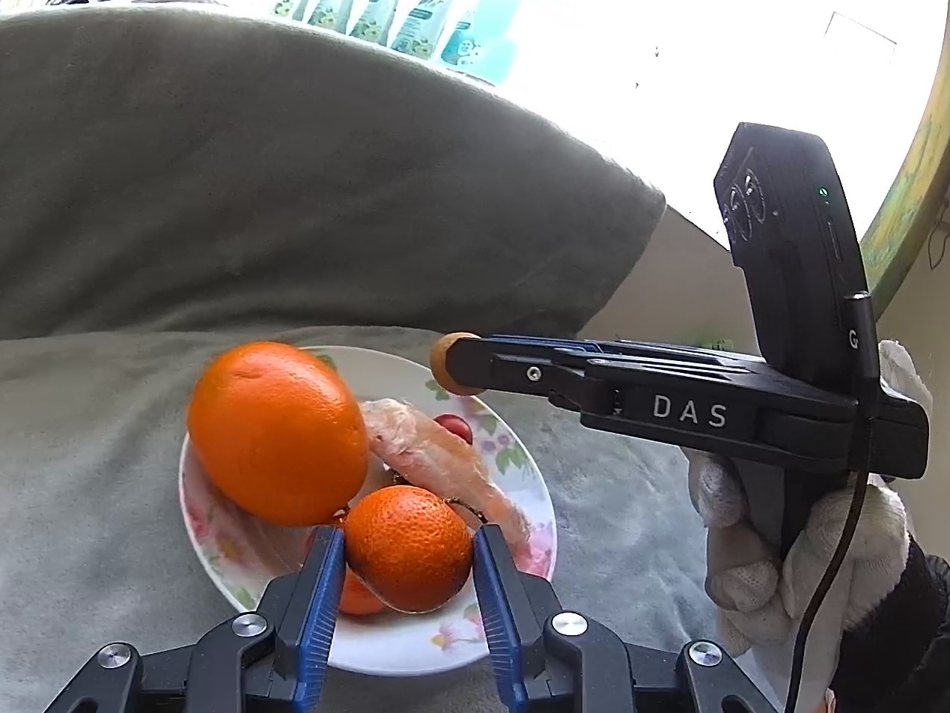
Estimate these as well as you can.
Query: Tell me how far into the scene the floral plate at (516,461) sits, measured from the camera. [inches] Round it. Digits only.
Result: 10
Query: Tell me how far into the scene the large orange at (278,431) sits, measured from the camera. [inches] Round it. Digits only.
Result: 6
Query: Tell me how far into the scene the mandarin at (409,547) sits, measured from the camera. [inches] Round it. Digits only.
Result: 4
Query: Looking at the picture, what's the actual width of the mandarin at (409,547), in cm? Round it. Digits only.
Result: 4
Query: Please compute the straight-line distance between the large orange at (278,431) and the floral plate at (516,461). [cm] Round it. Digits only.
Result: 14
